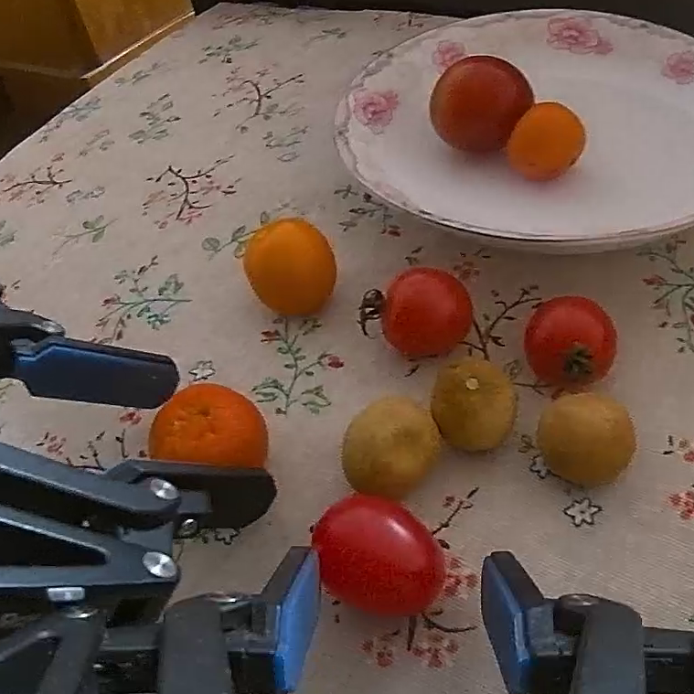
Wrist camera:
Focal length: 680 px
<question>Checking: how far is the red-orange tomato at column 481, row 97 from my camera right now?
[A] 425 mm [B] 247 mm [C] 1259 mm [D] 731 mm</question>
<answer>[B]</answer>
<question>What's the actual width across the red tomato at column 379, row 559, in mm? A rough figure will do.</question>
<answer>32 mm.</answer>
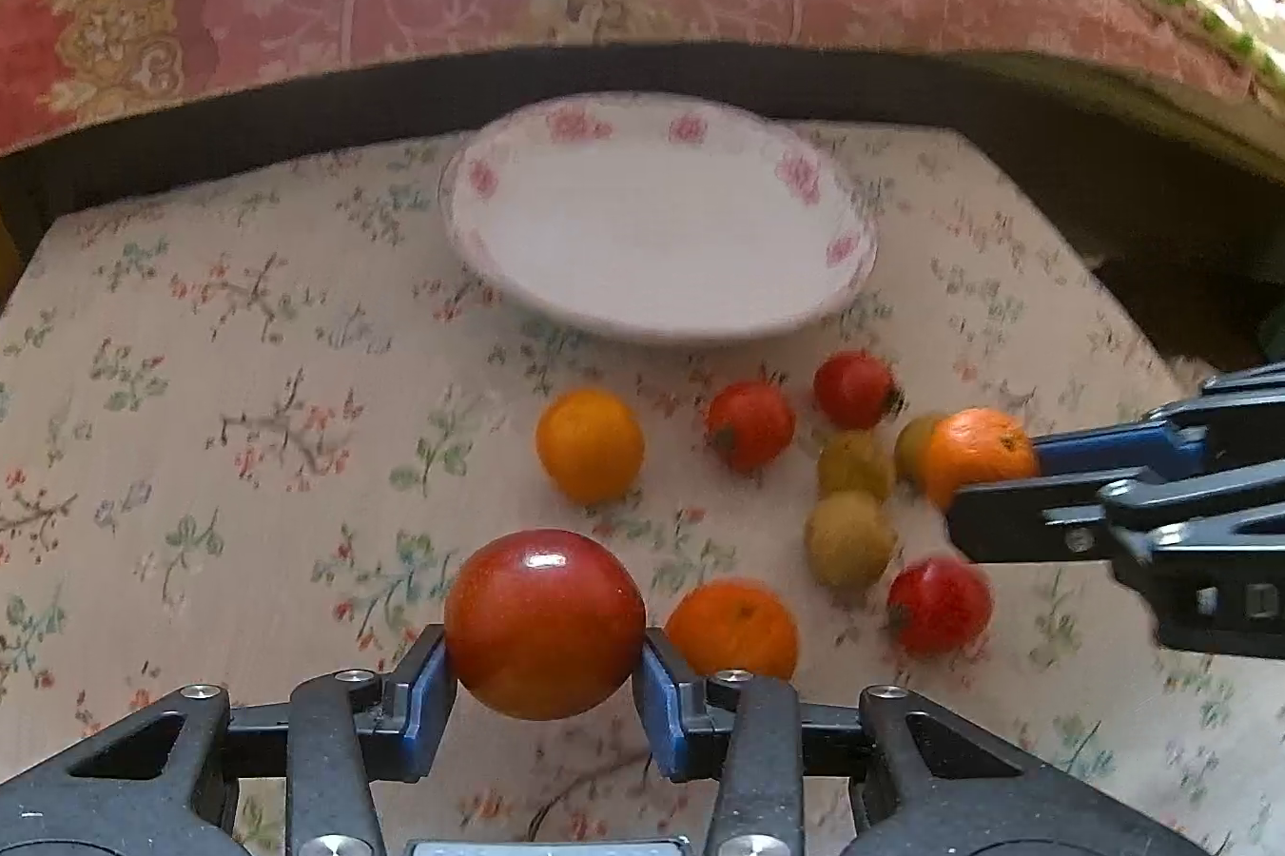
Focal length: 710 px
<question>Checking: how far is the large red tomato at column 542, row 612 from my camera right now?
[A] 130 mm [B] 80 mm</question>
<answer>[A]</answer>
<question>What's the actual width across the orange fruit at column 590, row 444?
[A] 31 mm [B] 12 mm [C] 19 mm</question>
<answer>[A]</answer>
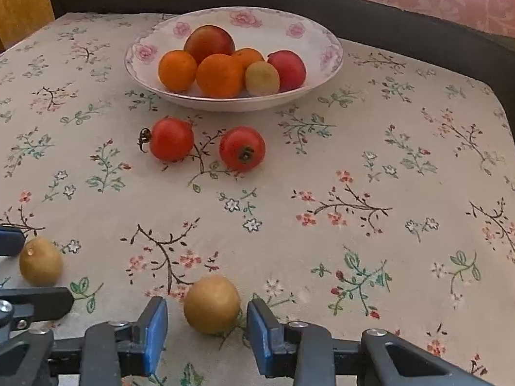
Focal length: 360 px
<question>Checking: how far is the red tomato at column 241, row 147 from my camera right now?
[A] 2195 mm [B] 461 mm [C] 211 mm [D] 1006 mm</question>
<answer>[C]</answer>
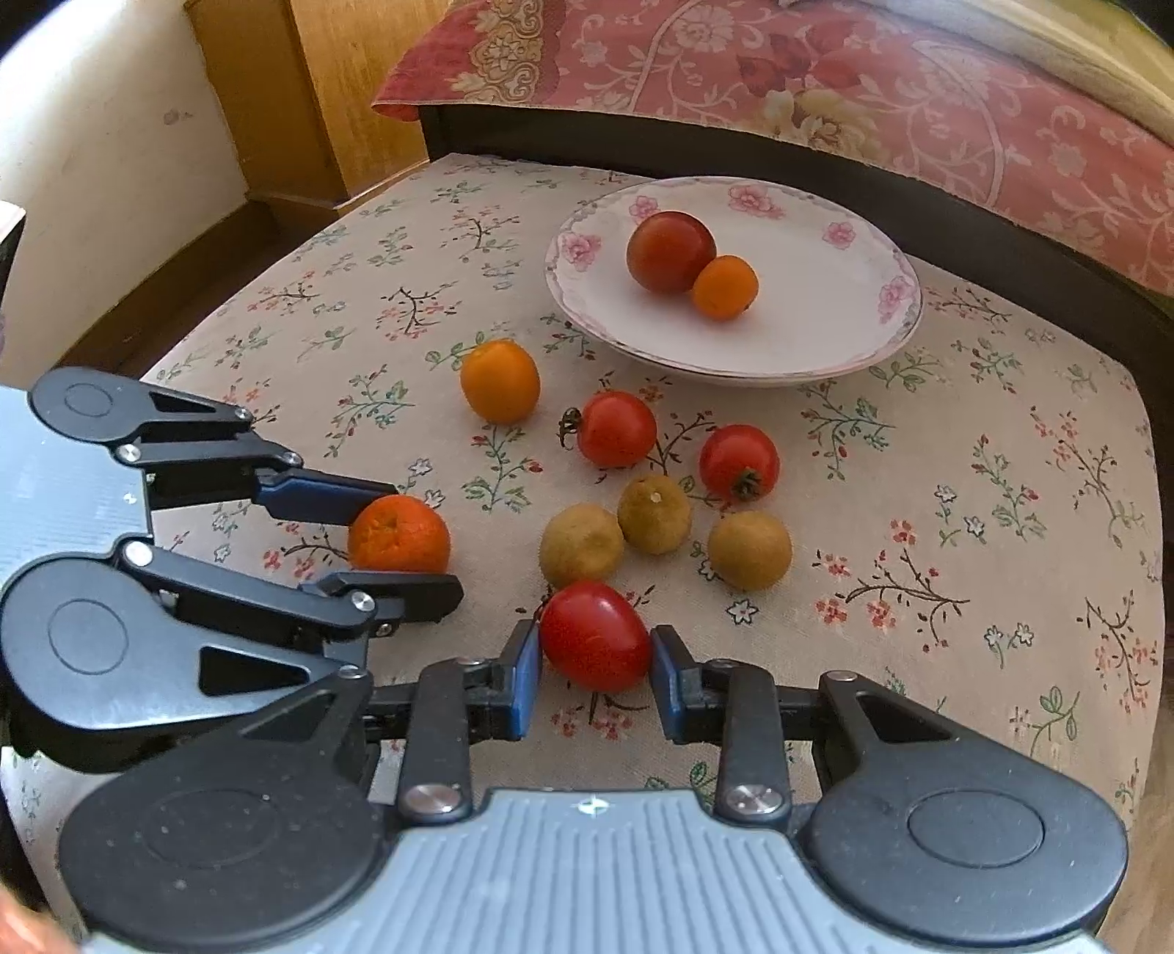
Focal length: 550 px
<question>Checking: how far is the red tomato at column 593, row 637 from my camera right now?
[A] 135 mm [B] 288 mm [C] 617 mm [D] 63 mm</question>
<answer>[A]</answer>
